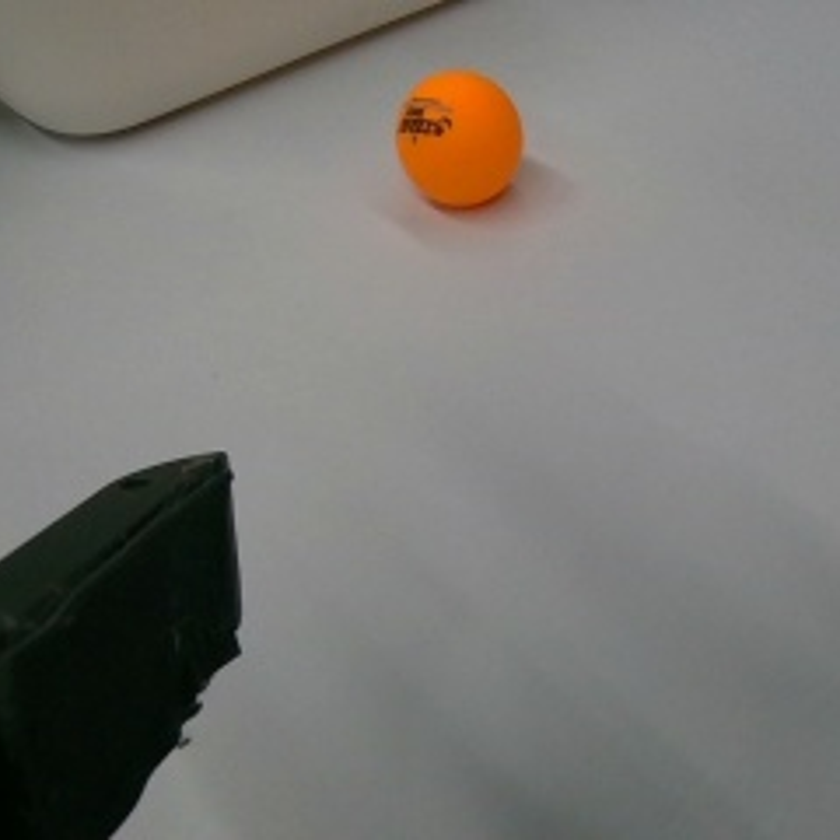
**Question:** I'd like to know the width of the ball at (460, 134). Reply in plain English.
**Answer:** Best guess: 3.8 centimeters.

